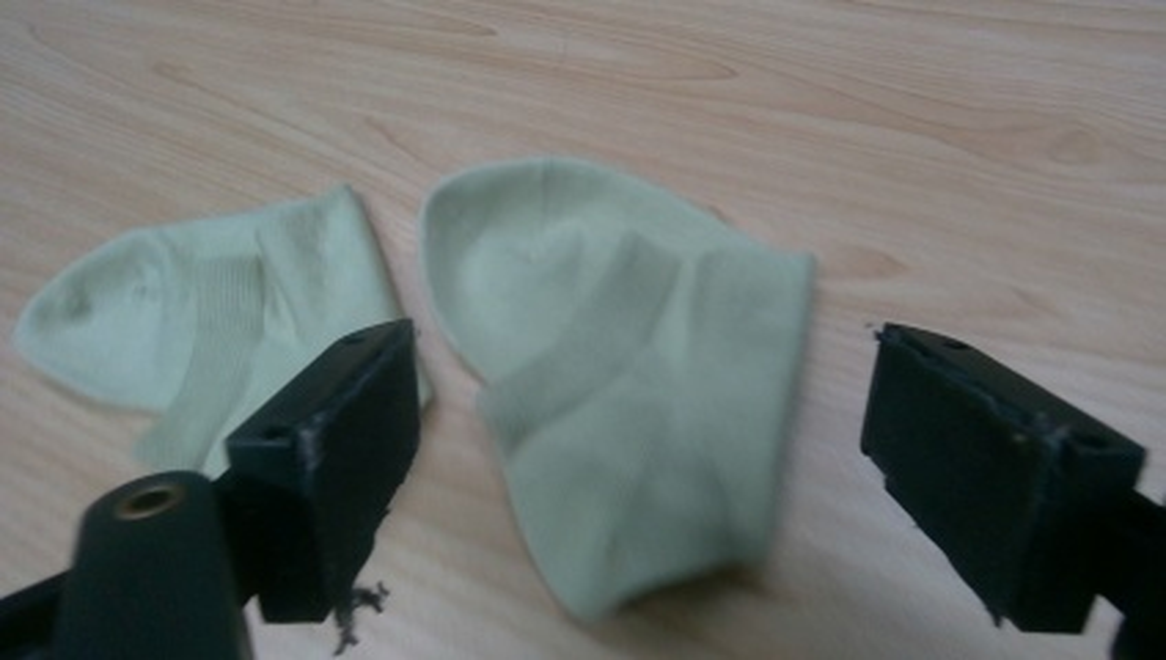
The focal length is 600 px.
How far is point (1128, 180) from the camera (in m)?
0.170
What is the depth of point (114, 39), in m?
0.272
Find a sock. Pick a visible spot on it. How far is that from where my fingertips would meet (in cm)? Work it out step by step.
Where the fingertips would meet: pixel (629, 364), depth: about 11.2 cm
Sock: pixel (620, 314), depth: about 17.1 cm
Ahead = object depth - fingertip depth = 17.1 - 11.2 = 5.9 cm
Right of the fingertips: about 0.2 cm
Down from the fingertips: about -1.1 cm
Distance = sqrt(ahead^2 + right^2 + down^2) = sqrt(5.9^2 + 0.2^2 + (-1.1)^2) = 6.0 cm
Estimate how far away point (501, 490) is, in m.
0.152
